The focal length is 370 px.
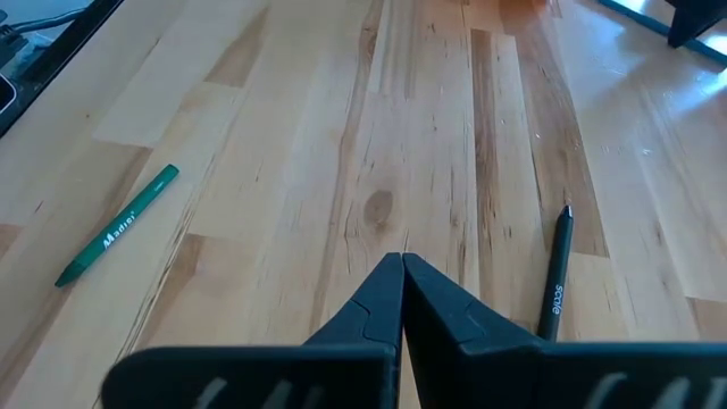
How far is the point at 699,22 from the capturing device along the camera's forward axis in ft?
1.107

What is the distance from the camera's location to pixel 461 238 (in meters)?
0.233

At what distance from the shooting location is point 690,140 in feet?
0.996

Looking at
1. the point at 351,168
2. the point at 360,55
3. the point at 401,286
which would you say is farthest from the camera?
the point at 360,55

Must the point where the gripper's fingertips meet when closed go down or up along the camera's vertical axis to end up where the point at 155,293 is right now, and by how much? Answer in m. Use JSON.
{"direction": "down", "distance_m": 0.029}

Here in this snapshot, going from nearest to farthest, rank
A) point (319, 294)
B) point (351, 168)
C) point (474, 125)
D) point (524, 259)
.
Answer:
1. point (319, 294)
2. point (524, 259)
3. point (351, 168)
4. point (474, 125)

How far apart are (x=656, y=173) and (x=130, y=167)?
37.5 cm

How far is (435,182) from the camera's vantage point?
253mm

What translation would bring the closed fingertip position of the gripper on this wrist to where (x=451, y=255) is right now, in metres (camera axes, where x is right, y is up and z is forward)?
(0.039, -0.012, 0.116)

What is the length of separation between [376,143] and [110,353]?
19.7cm

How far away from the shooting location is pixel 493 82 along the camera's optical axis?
31.7cm

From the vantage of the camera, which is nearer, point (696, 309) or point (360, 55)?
point (696, 309)

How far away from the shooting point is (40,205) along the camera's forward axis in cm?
21.4

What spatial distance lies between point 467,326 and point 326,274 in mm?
154

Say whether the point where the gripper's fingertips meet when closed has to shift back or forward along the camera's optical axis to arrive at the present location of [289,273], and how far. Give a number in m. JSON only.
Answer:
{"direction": "forward", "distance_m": 0.100}

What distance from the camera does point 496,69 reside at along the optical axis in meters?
0.326

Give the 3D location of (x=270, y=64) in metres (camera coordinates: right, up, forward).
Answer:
(-0.081, 0.114, 0.300)

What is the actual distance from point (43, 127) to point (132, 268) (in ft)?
0.425

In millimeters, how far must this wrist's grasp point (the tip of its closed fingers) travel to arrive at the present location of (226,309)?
127

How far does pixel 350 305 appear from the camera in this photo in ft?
0.238

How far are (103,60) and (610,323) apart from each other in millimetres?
395

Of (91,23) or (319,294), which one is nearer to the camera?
(319,294)

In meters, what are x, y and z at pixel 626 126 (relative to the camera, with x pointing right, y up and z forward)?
(0.213, 0.065, 0.304)

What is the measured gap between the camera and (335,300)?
20.3 centimetres

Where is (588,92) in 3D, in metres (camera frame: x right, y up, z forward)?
(0.192, 0.098, 0.323)

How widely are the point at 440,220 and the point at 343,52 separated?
0.574ft

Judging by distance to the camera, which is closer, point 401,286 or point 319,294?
point 401,286
